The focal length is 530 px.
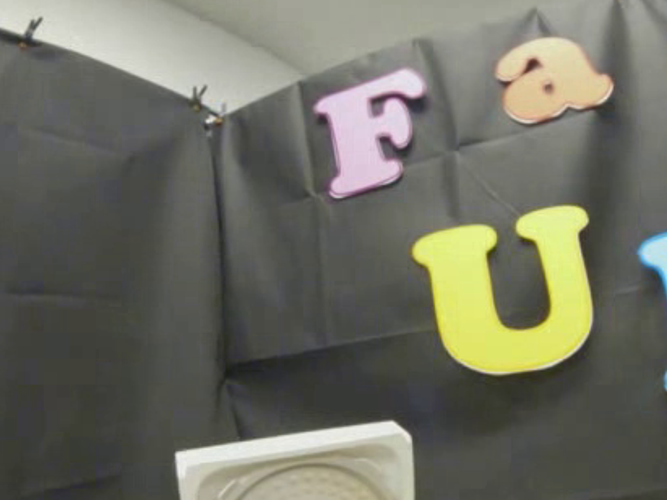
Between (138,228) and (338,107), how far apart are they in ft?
2.100

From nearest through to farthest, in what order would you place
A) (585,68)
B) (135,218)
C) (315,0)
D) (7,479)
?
(7,479) < (585,68) < (135,218) < (315,0)

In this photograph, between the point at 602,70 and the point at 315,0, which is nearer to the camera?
the point at 602,70

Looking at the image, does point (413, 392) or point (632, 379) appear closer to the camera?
point (632, 379)

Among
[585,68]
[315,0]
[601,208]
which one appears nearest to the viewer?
[601,208]

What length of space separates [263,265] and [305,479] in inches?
35.01

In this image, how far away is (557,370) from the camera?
0.874 m

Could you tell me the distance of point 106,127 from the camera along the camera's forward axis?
126.1 centimetres

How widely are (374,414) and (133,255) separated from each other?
0.689 m

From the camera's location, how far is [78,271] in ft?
3.331

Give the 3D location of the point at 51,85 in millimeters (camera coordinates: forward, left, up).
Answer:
(1145, 705, 524)

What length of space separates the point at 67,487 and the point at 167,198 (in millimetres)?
865

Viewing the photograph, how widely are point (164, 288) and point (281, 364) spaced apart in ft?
1.156

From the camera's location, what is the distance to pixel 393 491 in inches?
19.73

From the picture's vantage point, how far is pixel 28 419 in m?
0.783

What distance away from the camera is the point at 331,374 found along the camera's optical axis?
110.5 centimetres

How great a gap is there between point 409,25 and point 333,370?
2657 millimetres

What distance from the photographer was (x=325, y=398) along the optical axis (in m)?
1.090

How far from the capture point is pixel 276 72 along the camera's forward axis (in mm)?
3155

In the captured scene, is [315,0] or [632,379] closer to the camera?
[632,379]

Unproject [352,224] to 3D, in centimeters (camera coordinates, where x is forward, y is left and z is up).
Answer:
(122.6, -4.6, 6.9)

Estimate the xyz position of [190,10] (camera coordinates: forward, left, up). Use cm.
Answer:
(269.1, 78.9, 164.9)

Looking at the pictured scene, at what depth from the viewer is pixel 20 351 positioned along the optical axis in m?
0.828
